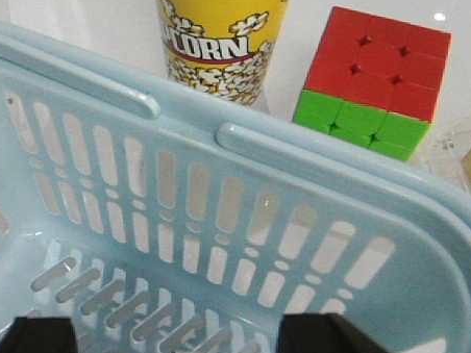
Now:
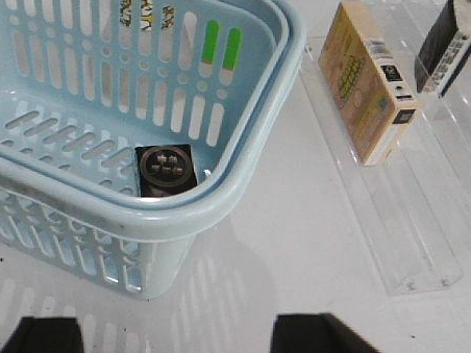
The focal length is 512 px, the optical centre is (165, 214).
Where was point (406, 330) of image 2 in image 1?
out of view
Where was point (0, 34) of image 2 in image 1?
[18, 177]
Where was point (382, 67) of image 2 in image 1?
out of view
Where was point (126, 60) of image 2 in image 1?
[196, 229]
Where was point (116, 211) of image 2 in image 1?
out of view
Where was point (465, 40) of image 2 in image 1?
out of view
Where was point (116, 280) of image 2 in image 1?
out of view
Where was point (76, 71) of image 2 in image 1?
[124, 224]
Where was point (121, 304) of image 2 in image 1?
out of view
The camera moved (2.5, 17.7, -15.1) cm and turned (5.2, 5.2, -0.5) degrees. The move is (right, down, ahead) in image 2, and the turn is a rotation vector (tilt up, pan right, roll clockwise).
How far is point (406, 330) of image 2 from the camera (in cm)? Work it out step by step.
In image 1: out of view, so can't triangulate
Estimated depth ~ 43.6 cm
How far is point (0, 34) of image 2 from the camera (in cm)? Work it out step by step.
In image 1: (18, 177)
Lens distortion: small
Without the rotation = (18, 177) rotated by (-5.2, -5.2, 0.5) degrees = (-33, 222)
Parallax in y = 222 - 34 = 188 px
Pixels from centre = 222 - 214 = 8 px
Depth = (focal length * move down - pixels from centre * move ahead) / parallax = (512 * 17.7 - 8 * (-15.1)) / 188 = (9062.4 - (-120.8)) / 188 = 9183.2 / 188 = 48.8 cm
